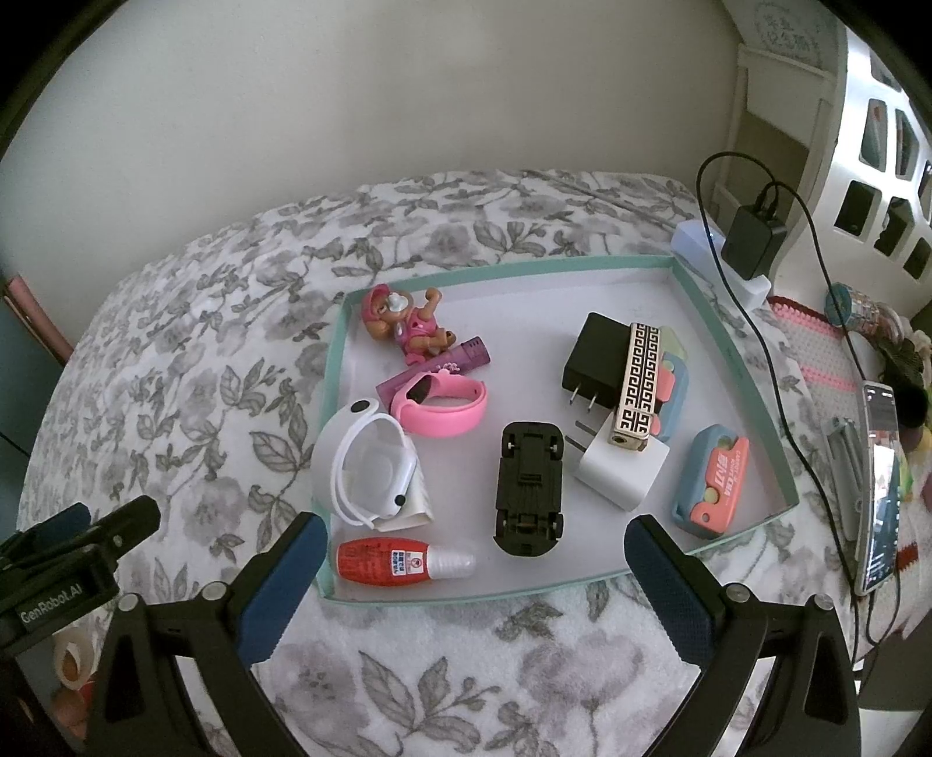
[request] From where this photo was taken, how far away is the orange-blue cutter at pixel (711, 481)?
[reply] 17.3 cm.
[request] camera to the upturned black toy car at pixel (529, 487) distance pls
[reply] 18.2 cm.
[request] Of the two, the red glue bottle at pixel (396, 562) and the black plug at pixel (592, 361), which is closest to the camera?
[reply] The red glue bottle.
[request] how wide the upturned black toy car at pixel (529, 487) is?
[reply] 3.4 cm.
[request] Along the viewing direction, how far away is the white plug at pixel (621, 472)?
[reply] 17.8 cm.
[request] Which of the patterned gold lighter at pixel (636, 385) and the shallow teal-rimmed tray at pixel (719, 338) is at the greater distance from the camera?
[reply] The shallow teal-rimmed tray.
